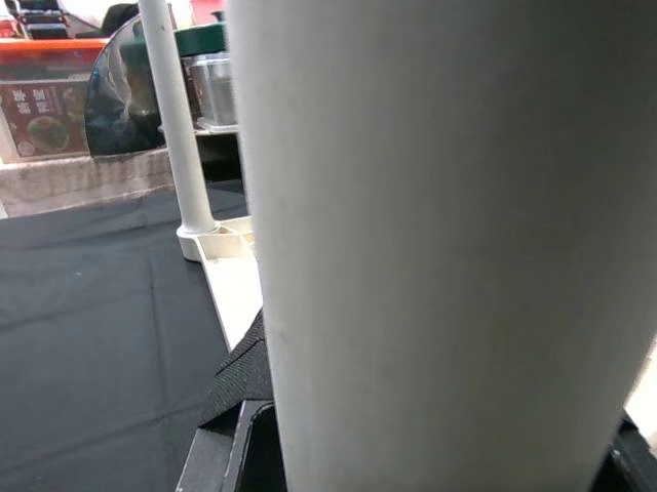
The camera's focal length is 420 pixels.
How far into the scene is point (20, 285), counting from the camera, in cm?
50.2 centimeters.
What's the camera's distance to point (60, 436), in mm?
305 millimeters.
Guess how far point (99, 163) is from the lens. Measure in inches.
41.4 inches.
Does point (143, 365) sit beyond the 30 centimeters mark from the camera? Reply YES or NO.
YES.
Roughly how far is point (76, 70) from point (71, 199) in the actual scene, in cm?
31.7 centimeters.
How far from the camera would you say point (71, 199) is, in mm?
1055 millimeters.
